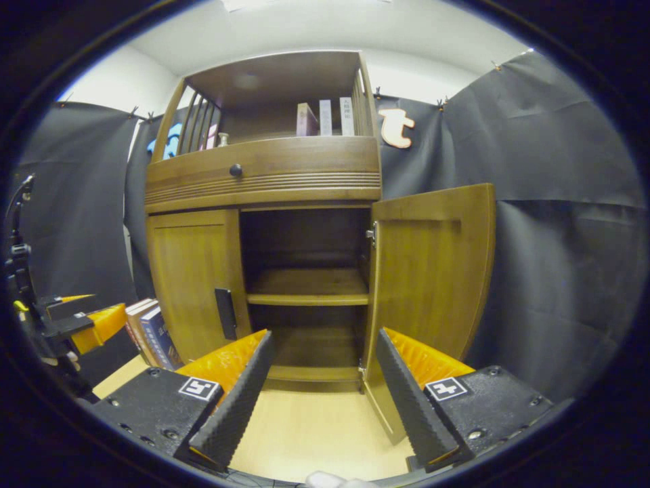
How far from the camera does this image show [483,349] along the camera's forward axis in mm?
653

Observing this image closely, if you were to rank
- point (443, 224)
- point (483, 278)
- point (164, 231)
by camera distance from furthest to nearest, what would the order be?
point (164, 231) > point (443, 224) > point (483, 278)

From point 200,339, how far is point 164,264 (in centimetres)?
24.4

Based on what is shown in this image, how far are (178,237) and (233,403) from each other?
0.470 meters

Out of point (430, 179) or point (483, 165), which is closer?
point (483, 165)

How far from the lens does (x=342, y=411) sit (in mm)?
414

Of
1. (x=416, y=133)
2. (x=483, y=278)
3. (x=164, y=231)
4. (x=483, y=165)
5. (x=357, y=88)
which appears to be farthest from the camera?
(x=416, y=133)

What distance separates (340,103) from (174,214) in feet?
2.056

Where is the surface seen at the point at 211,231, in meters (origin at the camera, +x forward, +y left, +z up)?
(0.412, 0.240, 0.031)

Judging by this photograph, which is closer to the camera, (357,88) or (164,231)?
(164,231)

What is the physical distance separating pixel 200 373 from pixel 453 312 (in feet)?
0.698

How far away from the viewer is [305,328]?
2.509 ft

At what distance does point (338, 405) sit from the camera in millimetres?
439

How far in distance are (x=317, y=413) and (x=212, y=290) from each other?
46.1 cm

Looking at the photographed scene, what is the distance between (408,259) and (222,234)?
357 millimetres

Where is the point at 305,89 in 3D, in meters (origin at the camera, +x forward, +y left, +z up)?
(0.616, 0.072, 0.669)

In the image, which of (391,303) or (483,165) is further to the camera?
(483,165)

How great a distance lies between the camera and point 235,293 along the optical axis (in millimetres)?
430

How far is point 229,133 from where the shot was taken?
722 millimetres

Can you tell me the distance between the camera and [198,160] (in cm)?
38.7

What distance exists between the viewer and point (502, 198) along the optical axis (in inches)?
24.21

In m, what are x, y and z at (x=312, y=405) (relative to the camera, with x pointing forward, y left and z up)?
(0.438, 0.034, -0.508)

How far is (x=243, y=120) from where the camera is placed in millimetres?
719
